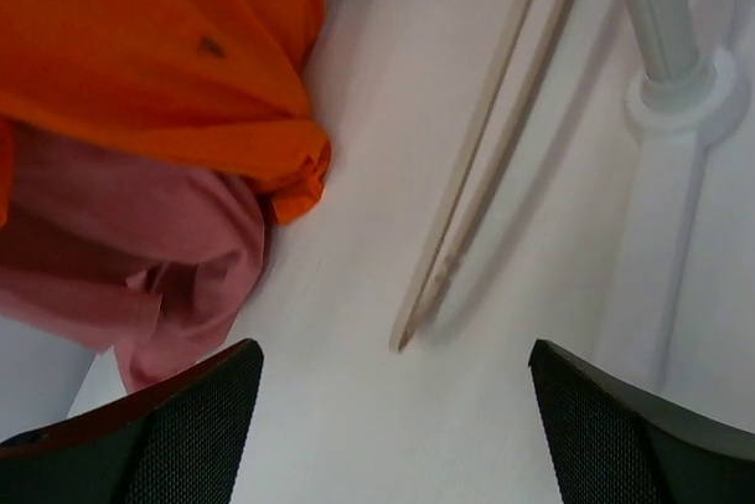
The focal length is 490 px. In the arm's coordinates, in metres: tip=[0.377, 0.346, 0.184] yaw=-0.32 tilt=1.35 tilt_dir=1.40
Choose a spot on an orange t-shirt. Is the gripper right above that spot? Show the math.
Orange t-shirt: pixel (160, 80)
Spot straight below the gripper: (566, 420)
Error right in the image ≈ -0.193 m
Error up in the image ≈ 0.228 m
Image right, in the arm's axes = (cos(yaw), sin(yaw)) = (cos(-0.32), sin(-0.32)) = (0.949, -0.315)
Image up, in the arm's axes = (-sin(yaw), cos(yaw)) = (0.315, 0.949)
Move = error right * image right + error up * image up = -0.193 * (0.949, -0.315) + 0.228 * (0.315, 0.949) = (-0.111, 0.277) m
New position = tip + move = (0.377, 0.346) + (-0.111, 0.277) = (0.266, 0.623) m
Distance to move = sqrt((-0.111)^2 + 0.277^2) = 0.298 m
Lined up (within 0.02 m)? 0.298 >= 0.02, so no
